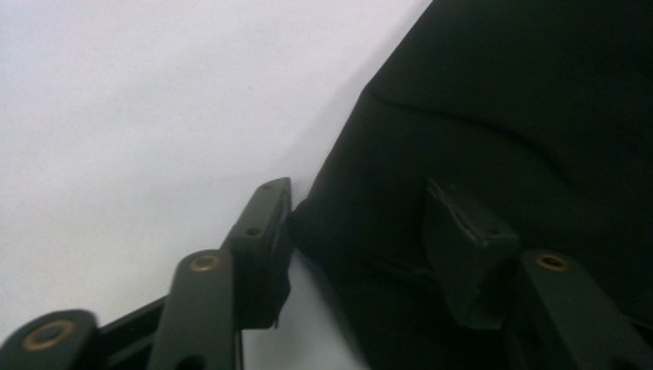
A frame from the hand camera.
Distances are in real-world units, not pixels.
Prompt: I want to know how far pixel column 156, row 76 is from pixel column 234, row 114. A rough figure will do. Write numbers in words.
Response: twenty-eight millimetres

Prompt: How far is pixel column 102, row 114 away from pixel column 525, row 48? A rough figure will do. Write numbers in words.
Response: one hundred forty-one millimetres

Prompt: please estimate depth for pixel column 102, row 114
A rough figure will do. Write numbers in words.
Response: one hundred four millimetres

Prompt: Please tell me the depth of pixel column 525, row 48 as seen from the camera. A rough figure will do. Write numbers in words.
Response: one hundred fourteen millimetres

